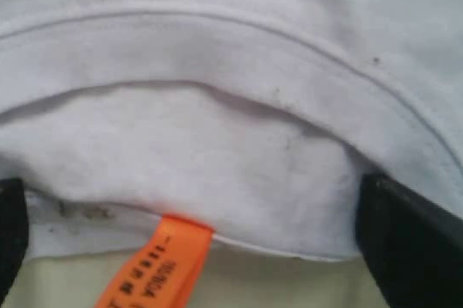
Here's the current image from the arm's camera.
In the camera's picture, would you move the gripper up or down to point at the collar at x=174, y=46? -> Up.
Measure how far the orange tag at x=151, y=273 is from the gripper's fingertips. (in cm) Roughly is fine. Spell it out. -> Three centimetres.
how far is the collar at x=174, y=46 in front of gripper along the direction its pointing
(in cm) Roughly is fine. Spell it out. -> One centimetre.
